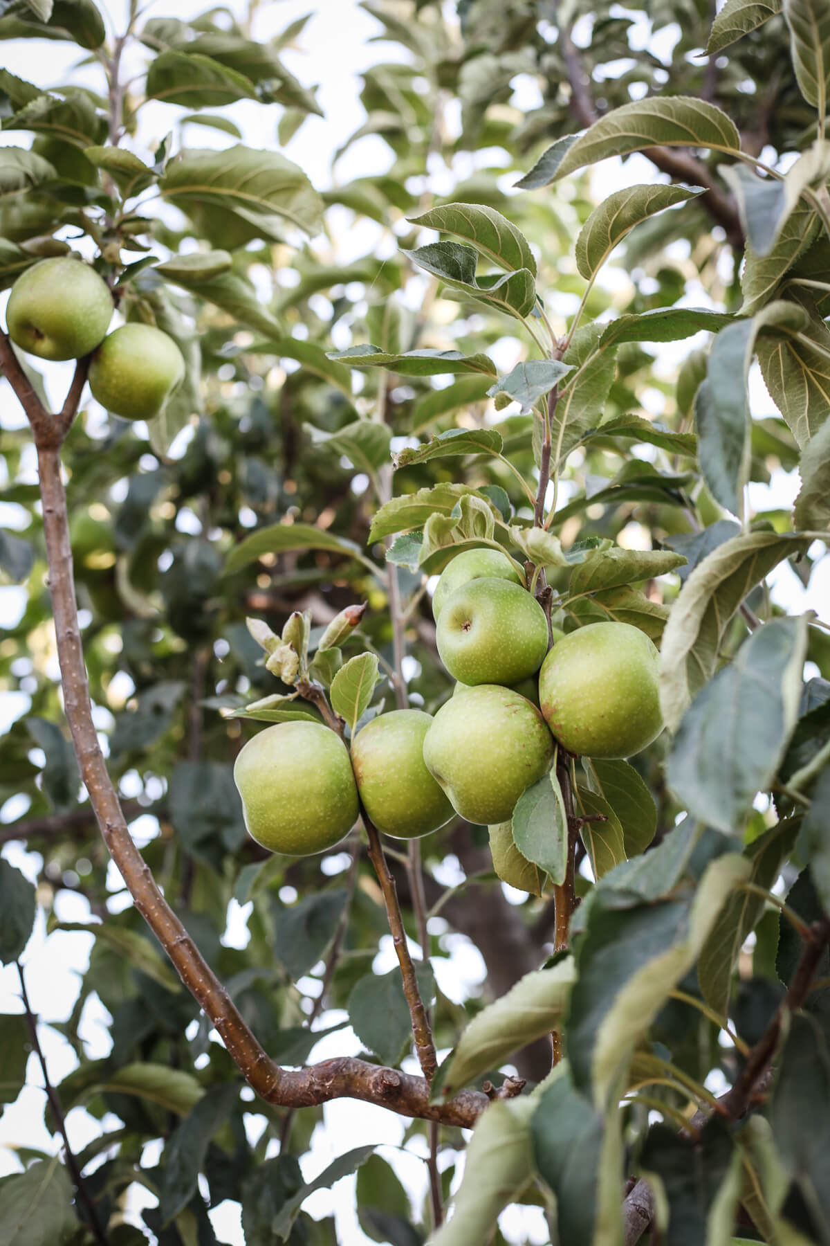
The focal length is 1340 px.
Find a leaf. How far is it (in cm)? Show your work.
Position in the image: (635, 971)
Opposite edges: (575, 1083), (727, 853)
Apparent size = √((727 − 575)² + (1083 − 853)²) = 276 px
True size ≈ 9.9 cm
Distance from the camera = focal length × true size / apparent size = 1340 × 9.9 / 276 = 48.1 cm
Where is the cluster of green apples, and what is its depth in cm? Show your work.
Position in the image: (465, 729)
Opposite edges: (249, 822), (644, 635)
Apparent size = √((644 − 249)² + (822 − 635)²) = 437 px
True size ≈ 21.1 cm
Distance from the camera = focal length × true size / apparent size = 1340 × 21.1 / 437 = 64.7 cm
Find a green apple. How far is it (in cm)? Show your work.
Position in the image: (487, 752)
Opposite edges: (474, 822), (499, 687)
Apparent size = √((499 − 474)² + (822 − 687)²) = 137 px
True size ≈ 6.4 cm
Distance from the camera = focal length × true size / apparent size = 1340 × 6.4 / 137 = 62.6 cm
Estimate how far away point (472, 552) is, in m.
0.687
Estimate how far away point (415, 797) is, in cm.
66.8
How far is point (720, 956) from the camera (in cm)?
56.3
